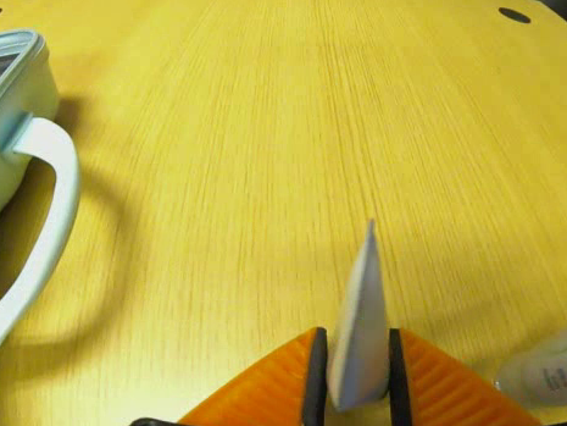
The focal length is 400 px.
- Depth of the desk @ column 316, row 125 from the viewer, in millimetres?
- 260 mm or so.
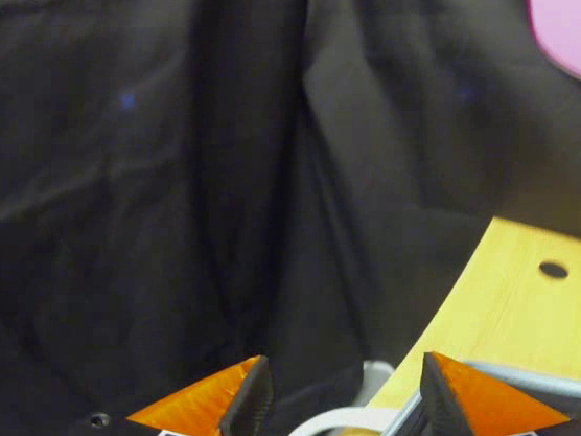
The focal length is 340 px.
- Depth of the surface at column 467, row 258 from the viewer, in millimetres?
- 650 mm or so.
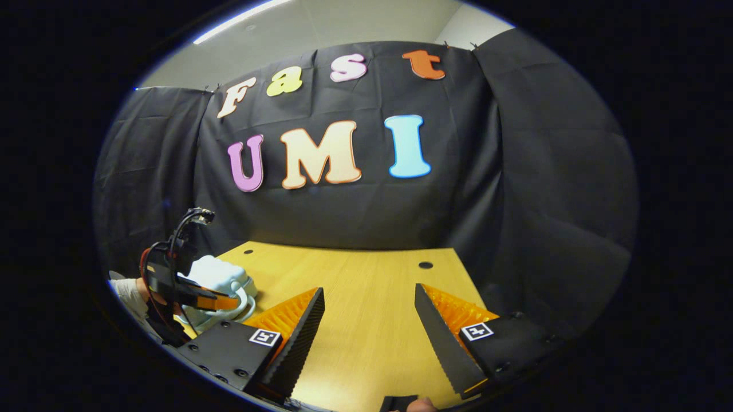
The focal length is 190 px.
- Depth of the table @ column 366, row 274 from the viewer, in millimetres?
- 609 mm or so.
